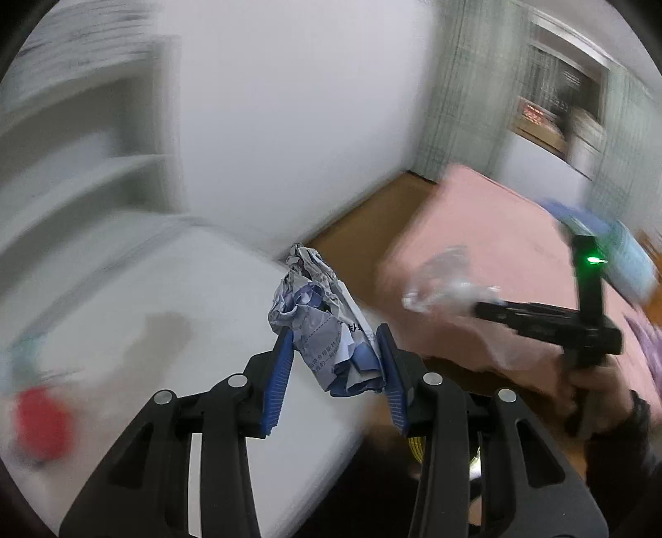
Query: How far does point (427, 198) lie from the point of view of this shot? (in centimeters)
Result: 239.5 centimeters.
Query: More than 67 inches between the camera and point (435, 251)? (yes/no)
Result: No.
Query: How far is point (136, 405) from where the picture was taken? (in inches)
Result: 6.6 inches.
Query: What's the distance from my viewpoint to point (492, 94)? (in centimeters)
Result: 189.0 centimeters.
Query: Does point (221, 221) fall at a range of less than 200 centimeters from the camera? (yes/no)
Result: Yes.
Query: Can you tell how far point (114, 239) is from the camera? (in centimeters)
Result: 33.7 centimeters.
